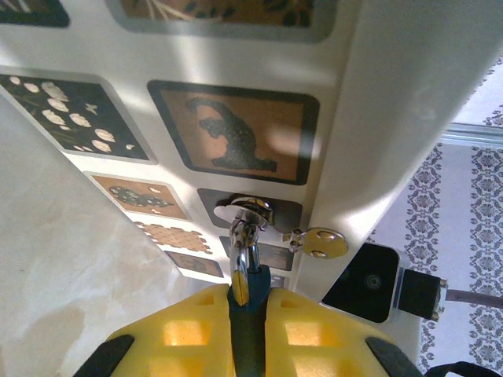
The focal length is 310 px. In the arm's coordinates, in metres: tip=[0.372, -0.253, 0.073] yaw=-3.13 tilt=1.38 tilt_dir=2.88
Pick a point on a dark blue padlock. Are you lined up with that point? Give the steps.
Dark blue padlock: at (250, 330)
Where the gripper would land if it went straight down: (81, 271)
Gap right in the picture ~ -0.009 m (measured parallel to the ground, though from here the point appears right of the landing spot)
Gap up in the picture ~ 0.004 m
Picture right, in the arm's axes = (cos(yaw), sin(yaw)) = (cos(-3.13), sin(-3.13)) = (-1.000, -0.012)
Picture up, in the arm's axes = (-sin(yaw), cos(yaw)) = (0.012, -1.000)
Move = gap right * picture right + gap up * picture up = -0.009 * (-1.000, -0.012) + 0.004 * (0.012, -1.000) = (0.009, -0.004) m
Goal = tip + move = (0.372, -0.253) + (0.009, -0.004) = (0.381, -0.257) m
Distance to move = sqrt(0.009**2 + (-0.004)**2) = 0.010 m
Lined up (within 0.02 m)? 0.010 < 0.02, so yes
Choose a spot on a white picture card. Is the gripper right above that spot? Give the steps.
White picture card: at (235, 133)
Where the gripper would land if it went straight down: (81, 271)
Gap right in the picture ~ 0.004 m
Gap up in the picture ~ 0.057 m
Picture right, in the arm's axes = (cos(yaw), sin(yaw)) = (cos(-3.13), sin(-3.13)) = (-1.000, -0.012)
Picture up, in the arm's axes = (-sin(yaw), cos(yaw)) = (0.012, -1.000)
Move = gap right * picture right + gap up * picture up = 0.004 * (-1.000, -0.012) + 0.057 * (0.012, -1.000) = (-0.003, -0.057) m
Goal = tip + move = (0.372, -0.253) + (-0.003, -0.057) = (0.369, -0.310) m
Distance to move = sqrt((-0.003)**2 + (-0.057)**2) = 0.057 m
Lined up (within 0.02 m)? 0.057 >= 0.02, so no
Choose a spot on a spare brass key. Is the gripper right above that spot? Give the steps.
Spare brass key: at (324, 242)
Where the gripper would land if it went straight down: (81, 271)
Gap right in the picture ~ 0.009 m
Gap up in the picture ~ 0.024 m
Picture right, in the arm's axes = (cos(yaw), sin(yaw)) = (cos(-3.13), sin(-3.13)) = (-1.000, -0.012)
Picture up, in the arm's axes = (-sin(yaw), cos(yaw)) = (0.012, -1.000)
Move = gap right * picture right + gap up * picture up = 0.009 * (-1.000, -0.012) + 0.024 * (0.012, -1.000) = (-0.009, -0.024) m
Goal = tip + move = (0.372, -0.253) + (-0.009, -0.024) = (0.363, -0.277) m
Distance to move = sqrt((-0.009)**2 + (-0.024)**2) = 0.026 m
Lined up (within 0.02 m)? 0.026 >= 0.02, so no
